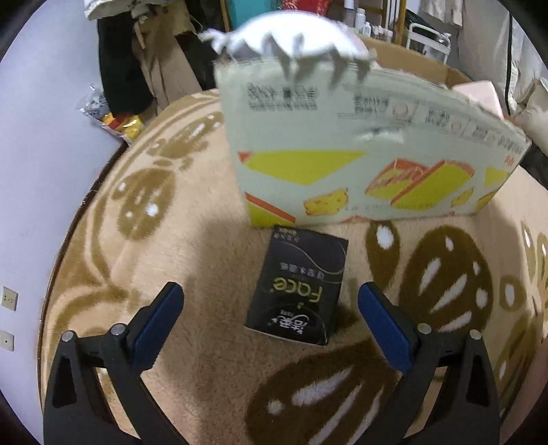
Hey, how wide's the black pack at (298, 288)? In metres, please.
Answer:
About 0.046 m.
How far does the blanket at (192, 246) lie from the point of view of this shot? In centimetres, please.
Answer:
About 15.1 cm.
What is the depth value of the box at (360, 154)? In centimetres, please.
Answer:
About 9.1 cm.
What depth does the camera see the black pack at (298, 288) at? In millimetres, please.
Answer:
About 110 mm.
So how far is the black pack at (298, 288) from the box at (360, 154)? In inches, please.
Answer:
About 3.0 in.
